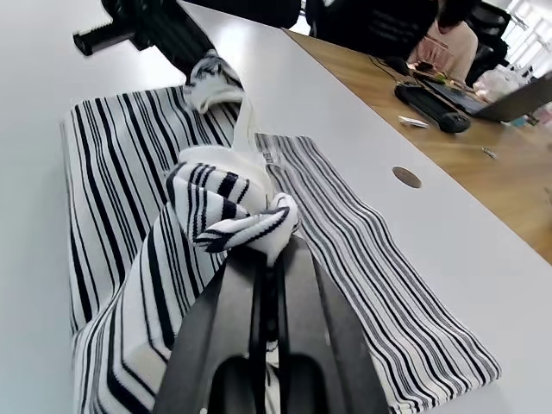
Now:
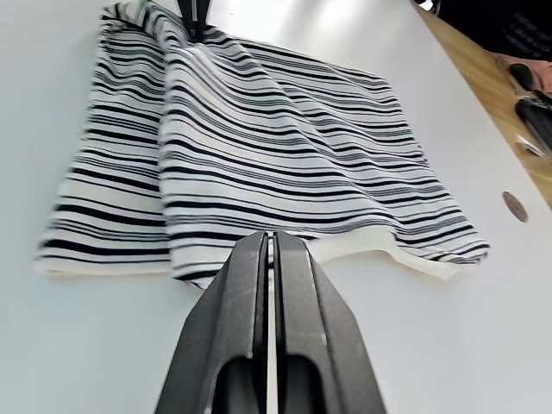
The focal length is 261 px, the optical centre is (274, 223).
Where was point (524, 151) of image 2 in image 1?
[409, 127]
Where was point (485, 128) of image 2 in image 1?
[368, 119]
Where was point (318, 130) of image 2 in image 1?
hidden
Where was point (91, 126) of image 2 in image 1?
moved
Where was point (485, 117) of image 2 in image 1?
[367, 110]
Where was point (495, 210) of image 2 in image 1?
[388, 186]
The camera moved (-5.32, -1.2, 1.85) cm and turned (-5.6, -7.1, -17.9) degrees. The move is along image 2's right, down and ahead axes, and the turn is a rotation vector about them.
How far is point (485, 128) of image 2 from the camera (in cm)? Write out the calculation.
Same point in image 1: (368, 119)
Lens distortion: small
Without the rotation = (368, 119) rotated by (5.6, 7.1, 17.9) degrees = (446, 124)
Disparity in x = 446 - 485 = -39 px
Pixels from centre = 446 - 274 = 172 px
Depth = (focal length · move right - pixels from centre · move ahead) / disparity = (261 · (-5.32) - 172 · 1.85) / (-39) = (-1388.52 - 318.2) / (-39) = -1706.72 / (-39) = 43.8 cm
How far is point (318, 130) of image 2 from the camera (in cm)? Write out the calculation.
Same point in image 1: hidden, so can't triangulate
Depth ≈ 24.9 cm
